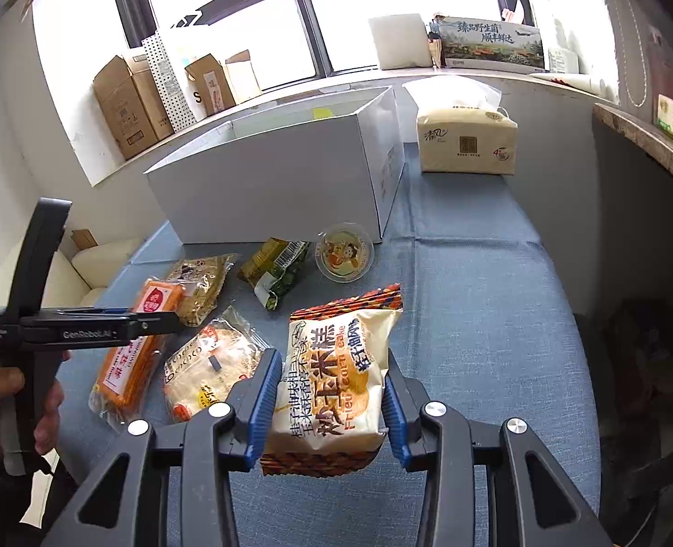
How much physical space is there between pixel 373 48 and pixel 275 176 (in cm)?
69.0

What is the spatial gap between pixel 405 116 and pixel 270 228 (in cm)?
32.3

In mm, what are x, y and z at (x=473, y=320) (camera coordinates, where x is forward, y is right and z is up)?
(173, 94, -31)

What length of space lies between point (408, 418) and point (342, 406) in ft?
0.084

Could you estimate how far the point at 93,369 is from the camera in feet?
0.693

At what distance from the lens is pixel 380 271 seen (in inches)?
9.00

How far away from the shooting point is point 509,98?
34.0 cm

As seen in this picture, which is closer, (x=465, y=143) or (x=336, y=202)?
(x=336, y=202)

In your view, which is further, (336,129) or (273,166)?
(273,166)

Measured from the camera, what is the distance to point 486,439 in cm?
6.3

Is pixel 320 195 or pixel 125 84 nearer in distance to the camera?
pixel 320 195

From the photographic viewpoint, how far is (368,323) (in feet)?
0.368

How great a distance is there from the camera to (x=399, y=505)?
101 millimetres

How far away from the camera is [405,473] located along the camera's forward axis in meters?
0.114

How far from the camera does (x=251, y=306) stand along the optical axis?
0.759ft

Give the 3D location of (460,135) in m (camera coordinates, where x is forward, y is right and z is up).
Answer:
(0.297, 0.157, 0.173)

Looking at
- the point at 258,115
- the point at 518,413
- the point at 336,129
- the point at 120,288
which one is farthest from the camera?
the point at 258,115

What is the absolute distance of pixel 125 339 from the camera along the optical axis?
5.67 inches

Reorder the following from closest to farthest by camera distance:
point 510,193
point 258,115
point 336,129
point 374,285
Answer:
point 336,129, point 374,285, point 510,193, point 258,115

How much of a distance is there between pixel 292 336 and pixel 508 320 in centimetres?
14.6

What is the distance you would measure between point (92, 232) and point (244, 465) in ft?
4.271

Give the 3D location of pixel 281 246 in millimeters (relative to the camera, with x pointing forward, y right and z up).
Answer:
(221, -43, 21)

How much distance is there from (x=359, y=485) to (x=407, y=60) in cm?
88.8
